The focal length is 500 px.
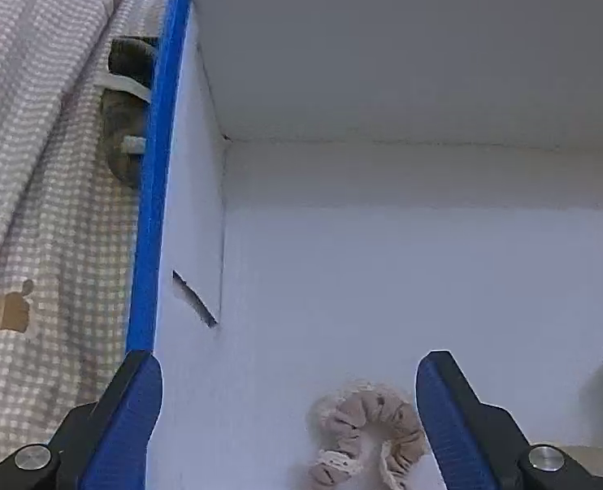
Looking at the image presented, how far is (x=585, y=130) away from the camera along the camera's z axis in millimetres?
260

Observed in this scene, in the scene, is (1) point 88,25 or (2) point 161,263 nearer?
(2) point 161,263

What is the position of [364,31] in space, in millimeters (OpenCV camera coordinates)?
(28, -92, 201)

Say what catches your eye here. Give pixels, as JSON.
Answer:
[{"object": "beige lace scrunchie", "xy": [360, 442]}]

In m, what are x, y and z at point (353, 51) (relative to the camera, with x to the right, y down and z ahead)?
(0.024, -0.087, 0.214)

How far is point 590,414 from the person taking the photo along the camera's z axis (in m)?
0.225

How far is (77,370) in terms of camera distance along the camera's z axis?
253 mm

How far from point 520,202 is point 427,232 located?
0.061 metres

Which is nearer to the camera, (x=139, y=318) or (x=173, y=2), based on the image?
(x=139, y=318)

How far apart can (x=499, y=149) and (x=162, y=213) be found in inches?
8.45

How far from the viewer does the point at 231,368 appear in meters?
0.241

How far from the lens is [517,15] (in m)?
0.185

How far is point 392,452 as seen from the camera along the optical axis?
0.217m

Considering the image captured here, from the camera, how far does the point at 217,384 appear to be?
0.237m

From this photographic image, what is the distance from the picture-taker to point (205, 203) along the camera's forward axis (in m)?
0.220

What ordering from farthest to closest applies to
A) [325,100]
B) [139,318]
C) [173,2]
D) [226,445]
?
[325,100] → [226,445] → [173,2] → [139,318]

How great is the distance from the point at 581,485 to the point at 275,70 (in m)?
0.209

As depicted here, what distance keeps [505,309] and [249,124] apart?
0.557ft
